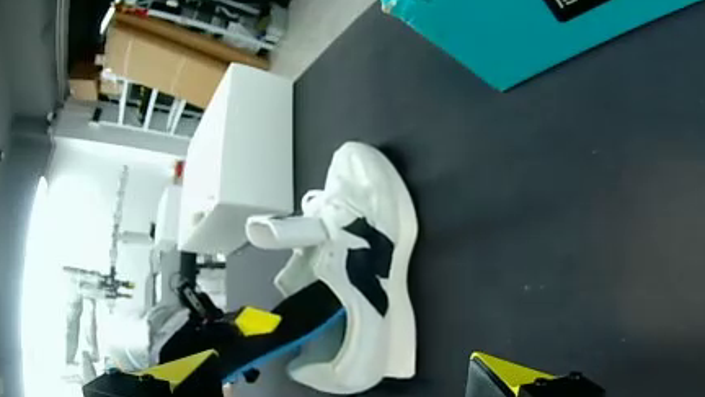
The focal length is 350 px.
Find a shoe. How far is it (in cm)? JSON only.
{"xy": [356, 250], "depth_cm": 34.2}
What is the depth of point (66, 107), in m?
3.658
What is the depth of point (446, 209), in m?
0.343
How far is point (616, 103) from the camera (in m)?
0.202
